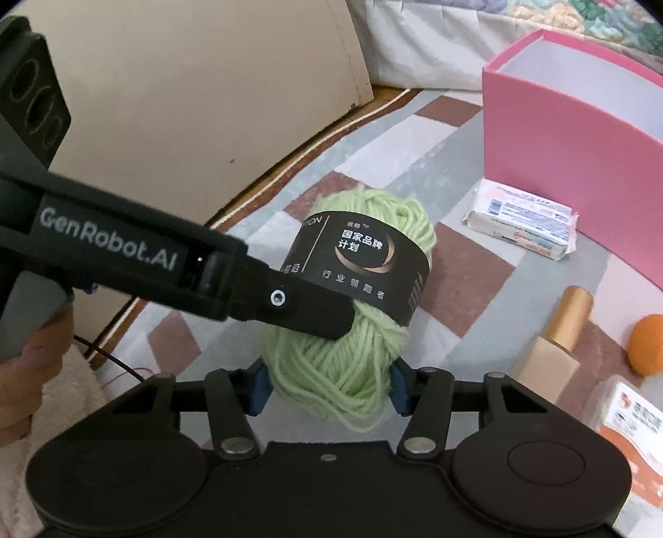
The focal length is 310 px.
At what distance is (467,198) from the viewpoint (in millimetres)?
211

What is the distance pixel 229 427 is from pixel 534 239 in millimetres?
207

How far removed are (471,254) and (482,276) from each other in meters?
0.018

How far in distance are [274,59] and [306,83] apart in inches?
2.12

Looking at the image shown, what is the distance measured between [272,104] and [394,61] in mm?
180

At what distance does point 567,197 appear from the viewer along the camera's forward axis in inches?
6.52

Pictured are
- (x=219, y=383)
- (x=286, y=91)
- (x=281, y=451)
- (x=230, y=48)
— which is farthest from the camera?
(x=286, y=91)

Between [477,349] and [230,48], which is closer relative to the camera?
[477,349]

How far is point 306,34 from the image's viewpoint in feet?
0.937

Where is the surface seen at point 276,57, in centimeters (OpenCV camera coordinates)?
(-6.2, -28.0, 29.9)

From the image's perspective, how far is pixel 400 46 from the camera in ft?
1.039

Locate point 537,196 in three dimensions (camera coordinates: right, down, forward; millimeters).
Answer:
(152, -66, 181)

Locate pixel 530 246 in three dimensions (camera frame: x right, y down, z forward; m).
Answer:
(0.138, -0.028, 0.179)

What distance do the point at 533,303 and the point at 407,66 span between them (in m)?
0.355

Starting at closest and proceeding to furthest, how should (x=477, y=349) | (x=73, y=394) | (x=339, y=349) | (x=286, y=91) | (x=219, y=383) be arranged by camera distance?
(x=219, y=383)
(x=339, y=349)
(x=477, y=349)
(x=73, y=394)
(x=286, y=91)

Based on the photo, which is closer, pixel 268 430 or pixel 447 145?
pixel 268 430

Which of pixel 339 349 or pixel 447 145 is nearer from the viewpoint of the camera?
pixel 339 349

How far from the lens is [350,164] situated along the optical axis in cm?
28.7

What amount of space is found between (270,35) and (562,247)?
1.225 ft

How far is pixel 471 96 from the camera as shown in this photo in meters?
0.287

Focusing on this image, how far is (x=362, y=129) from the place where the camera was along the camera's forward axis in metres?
0.310

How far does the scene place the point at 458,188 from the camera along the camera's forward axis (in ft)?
0.712

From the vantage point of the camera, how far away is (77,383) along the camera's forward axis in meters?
0.221
